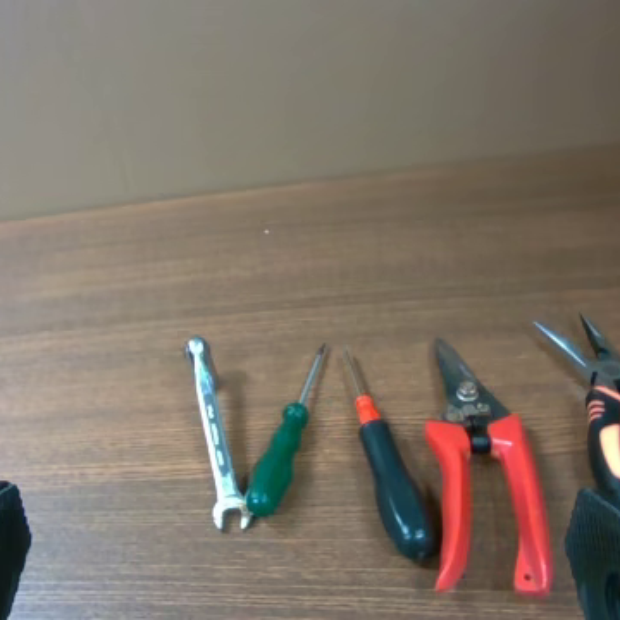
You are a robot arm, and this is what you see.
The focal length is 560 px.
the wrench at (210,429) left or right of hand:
Left.
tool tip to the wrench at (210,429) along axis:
19 cm.
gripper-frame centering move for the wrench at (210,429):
Left: 5 cm, then down: 12 cm.
